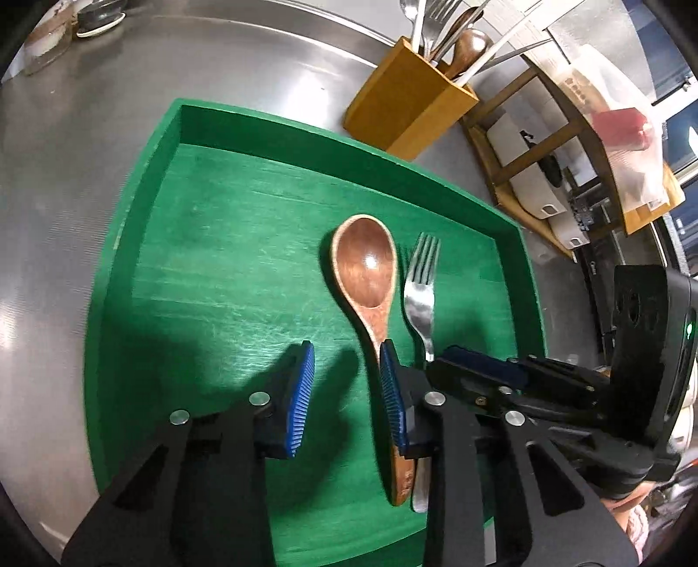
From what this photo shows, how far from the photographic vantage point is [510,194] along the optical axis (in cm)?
36.8

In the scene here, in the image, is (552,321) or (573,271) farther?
(573,271)

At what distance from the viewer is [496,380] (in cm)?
12.3

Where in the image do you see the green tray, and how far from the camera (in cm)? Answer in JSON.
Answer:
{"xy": [131, 244], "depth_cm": 8.9}

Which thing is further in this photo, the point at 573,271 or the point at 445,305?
the point at 573,271

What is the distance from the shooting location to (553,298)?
1.193 feet

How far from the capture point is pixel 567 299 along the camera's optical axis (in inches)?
16.46

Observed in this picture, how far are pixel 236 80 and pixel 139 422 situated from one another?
269 millimetres

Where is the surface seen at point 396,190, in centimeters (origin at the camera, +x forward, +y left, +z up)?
(19.4, -3.6, 6.9)

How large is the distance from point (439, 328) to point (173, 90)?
0.29m

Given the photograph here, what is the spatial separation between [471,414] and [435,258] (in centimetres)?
13.3

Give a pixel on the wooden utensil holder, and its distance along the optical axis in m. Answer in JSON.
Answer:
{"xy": [406, 114], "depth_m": 0.183}

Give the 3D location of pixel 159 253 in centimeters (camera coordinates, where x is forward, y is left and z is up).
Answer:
(10.8, 9.3, 1.4)

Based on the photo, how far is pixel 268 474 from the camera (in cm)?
9.9

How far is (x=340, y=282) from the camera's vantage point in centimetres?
14.2

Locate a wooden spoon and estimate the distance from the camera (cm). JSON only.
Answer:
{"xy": [367, 279], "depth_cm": 15.1}

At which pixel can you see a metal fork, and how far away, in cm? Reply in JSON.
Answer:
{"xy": [421, 292], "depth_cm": 17.5}

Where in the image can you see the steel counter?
[66, 131]

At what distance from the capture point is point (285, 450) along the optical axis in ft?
0.21

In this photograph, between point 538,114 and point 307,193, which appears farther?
point 538,114

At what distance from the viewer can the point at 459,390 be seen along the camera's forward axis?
13.1cm

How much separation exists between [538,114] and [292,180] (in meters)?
0.58
